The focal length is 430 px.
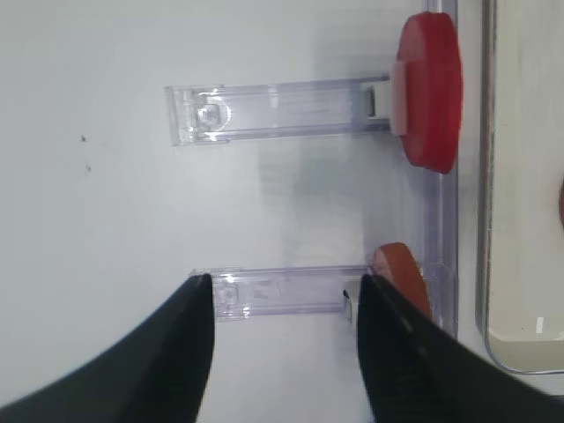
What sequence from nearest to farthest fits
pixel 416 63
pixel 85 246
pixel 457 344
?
1. pixel 457 344
2. pixel 416 63
3. pixel 85 246

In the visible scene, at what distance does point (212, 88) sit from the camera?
287 mm

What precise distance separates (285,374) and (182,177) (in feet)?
0.536

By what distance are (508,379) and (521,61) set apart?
0.853 ft

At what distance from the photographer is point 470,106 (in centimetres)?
28.4

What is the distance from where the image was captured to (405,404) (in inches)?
3.21

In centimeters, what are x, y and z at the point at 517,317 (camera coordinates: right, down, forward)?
(16.5, 8.9, 30.7)

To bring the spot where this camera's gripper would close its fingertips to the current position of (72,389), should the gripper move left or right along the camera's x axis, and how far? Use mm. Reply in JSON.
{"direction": "left", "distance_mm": 33}

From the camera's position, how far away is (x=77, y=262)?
1.029 feet

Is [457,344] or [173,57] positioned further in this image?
[173,57]

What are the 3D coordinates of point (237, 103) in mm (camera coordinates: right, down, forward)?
(-30, -59, 288)

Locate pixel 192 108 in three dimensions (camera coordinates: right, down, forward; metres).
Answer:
(-0.061, -0.056, 0.290)

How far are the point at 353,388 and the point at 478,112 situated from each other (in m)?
0.215

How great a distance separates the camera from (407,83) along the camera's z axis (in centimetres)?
23.4

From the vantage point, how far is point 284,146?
0.293 metres

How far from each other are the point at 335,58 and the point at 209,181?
0.385 ft

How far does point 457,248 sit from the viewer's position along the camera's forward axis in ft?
0.985

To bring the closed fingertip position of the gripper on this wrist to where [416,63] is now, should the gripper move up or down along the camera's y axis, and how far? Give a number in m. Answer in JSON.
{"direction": "up", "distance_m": 0.094}

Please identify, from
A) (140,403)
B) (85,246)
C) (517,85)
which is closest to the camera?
(140,403)

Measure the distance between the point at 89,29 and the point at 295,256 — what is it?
0.204 meters

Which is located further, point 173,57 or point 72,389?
point 173,57

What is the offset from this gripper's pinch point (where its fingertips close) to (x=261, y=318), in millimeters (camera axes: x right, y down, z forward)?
(-17, 64, 194)

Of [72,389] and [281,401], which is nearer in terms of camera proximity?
[72,389]

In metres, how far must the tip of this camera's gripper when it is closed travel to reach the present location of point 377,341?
0.031

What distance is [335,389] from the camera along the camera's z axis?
32.3cm

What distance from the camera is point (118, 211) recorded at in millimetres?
306

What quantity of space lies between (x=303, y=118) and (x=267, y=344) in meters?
0.166
